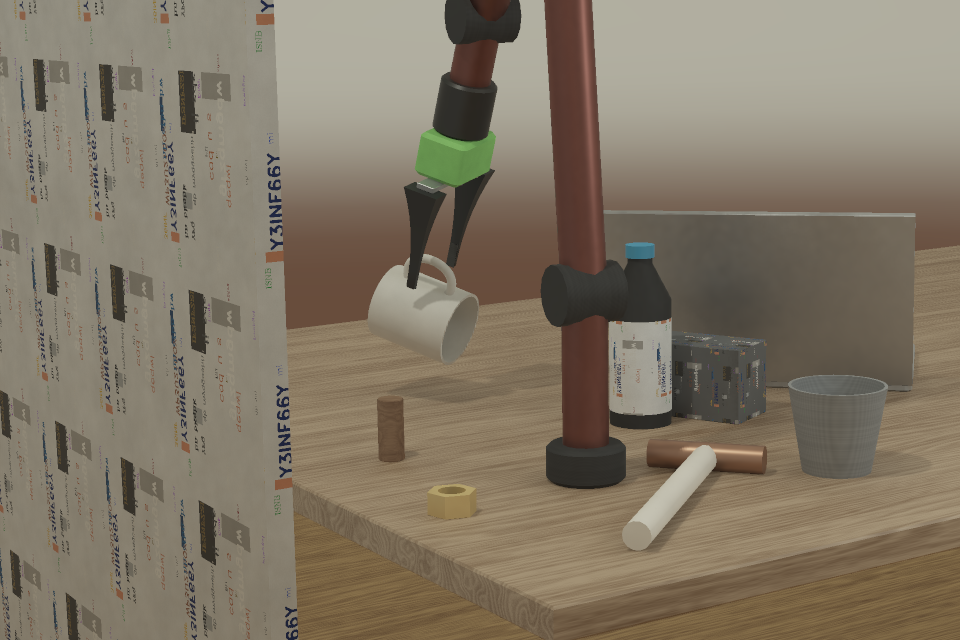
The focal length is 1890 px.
### In this picture, how far from the camera is the bottle at pixel <641, 347>?
1.93 m.

### Please identify which of the laptop at pixel <788, 285> and the nut at pixel <452, 501> is nearest the camera.
The nut.

### Find the distance between the cylinder at pixel <390, 428> and the laptop at pixel <788, 285>.
0.51 m.

### between the spot at <594, 465> and the spot at <357, 325> which is further from camera
The spot at <357, 325>.

### Compute the norm of the vector from the spot at <601, 354> to the spot at <594, 465>.
0.10 m.

### How far away from the viewer does the cylinder at pixel <390, 428> sit?
1.83 m.

### I'd like the distance from the camera to the spot at <601, 354>.
1.72 m.

